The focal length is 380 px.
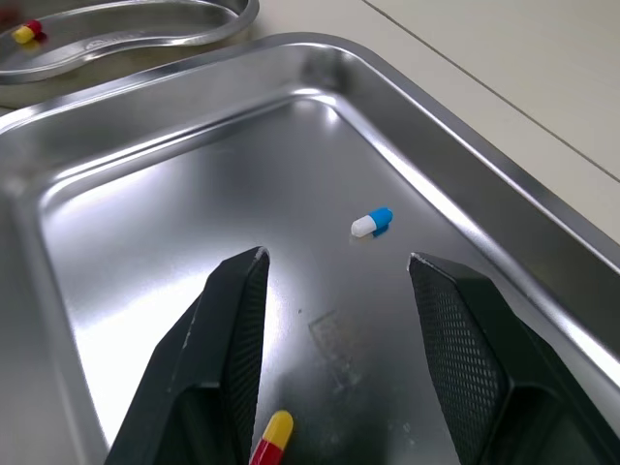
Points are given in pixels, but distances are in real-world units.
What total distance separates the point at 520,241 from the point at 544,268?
0.55 inches

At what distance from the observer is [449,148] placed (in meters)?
0.174

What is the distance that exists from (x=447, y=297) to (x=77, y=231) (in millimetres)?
159

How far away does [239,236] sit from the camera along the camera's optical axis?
17.0 centimetres

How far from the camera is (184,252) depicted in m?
0.163

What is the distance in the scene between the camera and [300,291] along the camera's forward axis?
156 millimetres

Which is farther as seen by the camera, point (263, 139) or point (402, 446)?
point (263, 139)

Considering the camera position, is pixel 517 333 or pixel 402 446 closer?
pixel 517 333

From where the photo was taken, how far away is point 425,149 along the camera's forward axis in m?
0.185

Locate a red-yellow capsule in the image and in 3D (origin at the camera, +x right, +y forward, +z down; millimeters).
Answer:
(271, 436), at (-13, 124, 66)

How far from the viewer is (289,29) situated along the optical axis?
0.275 m

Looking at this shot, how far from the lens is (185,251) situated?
0.163 metres

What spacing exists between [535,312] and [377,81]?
0.438 ft

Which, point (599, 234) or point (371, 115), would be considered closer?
point (599, 234)

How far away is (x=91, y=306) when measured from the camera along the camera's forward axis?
0.146m

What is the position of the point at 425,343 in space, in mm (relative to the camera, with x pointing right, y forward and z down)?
(30, 99, 28)

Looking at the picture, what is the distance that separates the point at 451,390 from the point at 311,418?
69mm

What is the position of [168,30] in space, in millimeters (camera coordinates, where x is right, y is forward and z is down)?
(-99, 262, -143)
